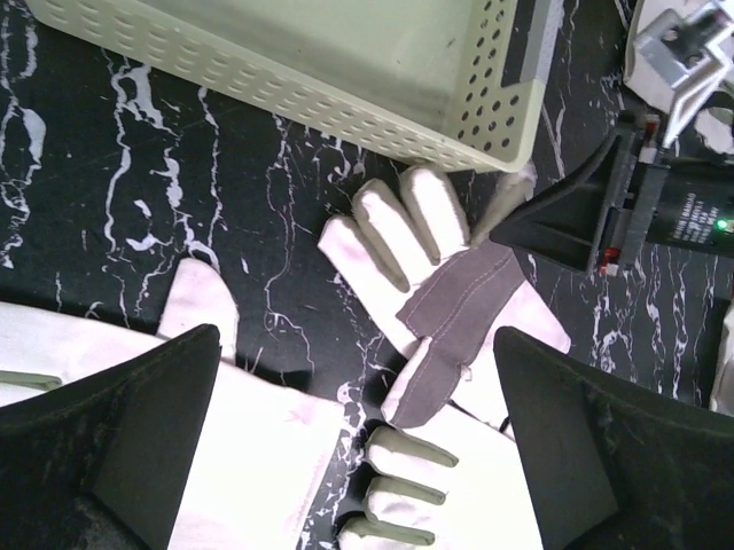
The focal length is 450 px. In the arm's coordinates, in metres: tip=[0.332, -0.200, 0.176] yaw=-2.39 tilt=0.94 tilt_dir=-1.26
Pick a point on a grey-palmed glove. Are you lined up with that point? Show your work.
Grey-palmed glove: pixel (459, 309)
Going straight down, the gripper lands at: (235, 296)
Error right in the image ≈ 0.177 m
Error up in the image ≈ -0.019 m
Image right, in the arm's axes = (cos(yaw), sin(yaw)) = (cos(-2.39), sin(-2.39)) = (-0.731, -0.683)
Image up, in the arm's axes = (-sin(yaw), cos(yaw)) = (0.683, -0.731)
Move = error right × image right + error up × image up = 0.177 × (-0.731, -0.683) + (-0.019) × (0.683, -0.731) = (-0.142, -0.107) m
New position = tip + move = (0.332, -0.200) + (-0.142, -0.107) = (0.190, -0.307) m
Length of the move = √((-0.142)² + (-0.107)²) = 0.178 m
Lined up (within 0.02 m)? 0.178 ≥ 0.02, so no
